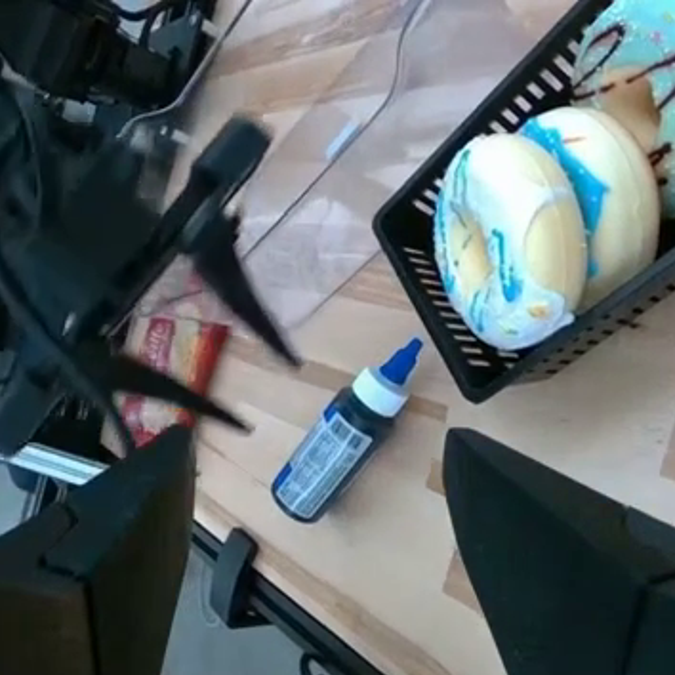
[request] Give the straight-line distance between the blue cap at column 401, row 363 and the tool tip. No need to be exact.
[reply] Measured at the fingertips, my distance to the blue cap at column 401, row 363 is 23 centimetres.
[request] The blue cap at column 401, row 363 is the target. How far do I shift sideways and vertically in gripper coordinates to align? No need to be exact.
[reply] The alignment correction needed for the blue cap at column 401, row 363 in the gripper's frame is 6 centimetres right and 7 centimetres down.
